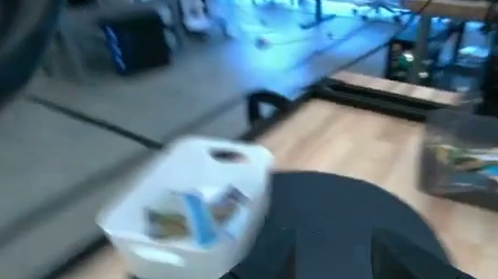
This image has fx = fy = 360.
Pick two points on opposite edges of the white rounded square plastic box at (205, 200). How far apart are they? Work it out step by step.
Actual size ≈ 22.2 cm
Opposite edges: (132, 274), (260, 146)
Size in the image = √((260 − 132)² + (274 − 146)²) = 181 px
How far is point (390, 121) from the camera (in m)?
0.750
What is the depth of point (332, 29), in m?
4.214
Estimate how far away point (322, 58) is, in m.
3.528
